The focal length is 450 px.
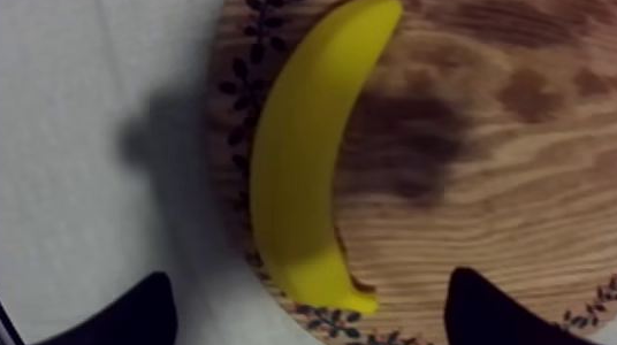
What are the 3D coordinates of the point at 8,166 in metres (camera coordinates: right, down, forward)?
(-0.161, -0.005, 0.201)

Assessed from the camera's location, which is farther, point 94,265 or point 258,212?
point 94,265

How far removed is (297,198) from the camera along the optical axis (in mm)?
175

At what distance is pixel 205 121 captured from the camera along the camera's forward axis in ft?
0.655

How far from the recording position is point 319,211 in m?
0.179

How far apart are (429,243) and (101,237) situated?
171 mm

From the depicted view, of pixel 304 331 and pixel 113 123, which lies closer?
pixel 113 123

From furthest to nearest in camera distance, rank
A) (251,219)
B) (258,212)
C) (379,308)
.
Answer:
(379,308) > (251,219) > (258,212)

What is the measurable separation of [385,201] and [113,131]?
0.136m

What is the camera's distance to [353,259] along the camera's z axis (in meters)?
0.220

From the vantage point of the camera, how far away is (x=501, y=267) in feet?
0.749

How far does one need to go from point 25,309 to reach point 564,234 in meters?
0.326

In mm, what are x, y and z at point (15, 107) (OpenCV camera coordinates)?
(-151, -35, 193)

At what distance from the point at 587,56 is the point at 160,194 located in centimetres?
23.1

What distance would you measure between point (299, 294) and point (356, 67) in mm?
100

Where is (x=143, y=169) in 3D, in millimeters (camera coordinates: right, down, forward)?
(-80, -2, 206)

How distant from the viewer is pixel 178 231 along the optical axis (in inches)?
8.48

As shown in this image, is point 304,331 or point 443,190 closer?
point 443,190

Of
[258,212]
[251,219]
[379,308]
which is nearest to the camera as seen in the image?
[258,212]

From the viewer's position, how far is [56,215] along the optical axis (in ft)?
0.690

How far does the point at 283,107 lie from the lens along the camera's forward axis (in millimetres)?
169

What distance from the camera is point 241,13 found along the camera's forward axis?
0.603 feet

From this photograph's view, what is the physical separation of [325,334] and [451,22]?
0.168m
